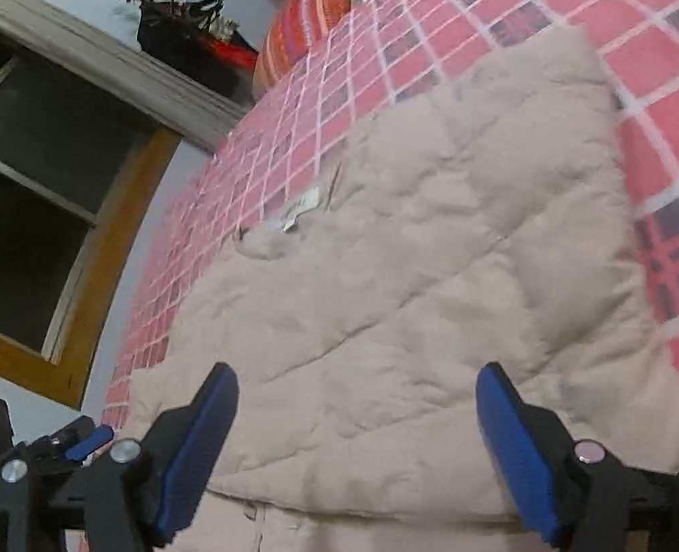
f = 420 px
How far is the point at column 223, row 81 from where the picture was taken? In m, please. 2.327 m
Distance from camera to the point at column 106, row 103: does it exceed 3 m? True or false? false
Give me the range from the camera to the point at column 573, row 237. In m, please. 0.119 m
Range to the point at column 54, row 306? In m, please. 1.520 m
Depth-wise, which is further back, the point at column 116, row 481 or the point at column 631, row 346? the point at column 631, row 346
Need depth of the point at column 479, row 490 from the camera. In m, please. 0.114 m
